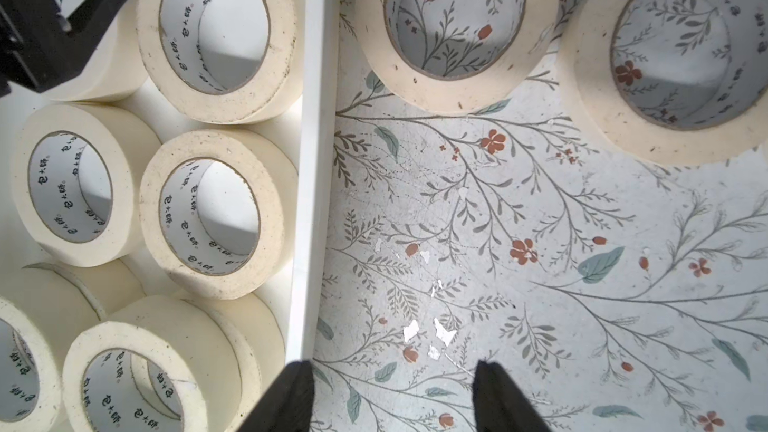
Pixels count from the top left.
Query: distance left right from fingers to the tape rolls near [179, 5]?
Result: Roughly 15.3 cm to the left.
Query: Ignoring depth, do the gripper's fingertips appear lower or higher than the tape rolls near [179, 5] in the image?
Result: In the image, the gripper's fingertips appear lower than the tape rolls near [179, 5].
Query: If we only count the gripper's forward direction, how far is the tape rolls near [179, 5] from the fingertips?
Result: About 20.5 cm along the axis.
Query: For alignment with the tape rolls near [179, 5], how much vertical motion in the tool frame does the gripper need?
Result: Just 7.9 cm up.
